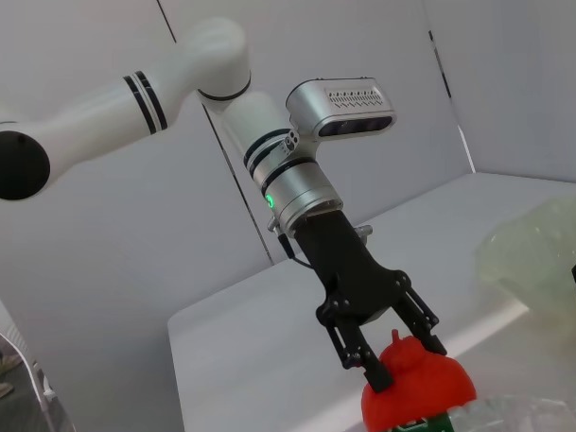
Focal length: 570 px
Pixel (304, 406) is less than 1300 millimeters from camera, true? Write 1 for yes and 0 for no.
1

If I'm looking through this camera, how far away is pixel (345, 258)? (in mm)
About 453 millimeters

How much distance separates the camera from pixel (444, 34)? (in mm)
About 954 millimeters

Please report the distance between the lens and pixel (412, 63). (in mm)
About 992 millimeters

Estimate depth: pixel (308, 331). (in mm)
About 689 millimeters

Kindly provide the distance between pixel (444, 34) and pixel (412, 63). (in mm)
About 68 millimeters

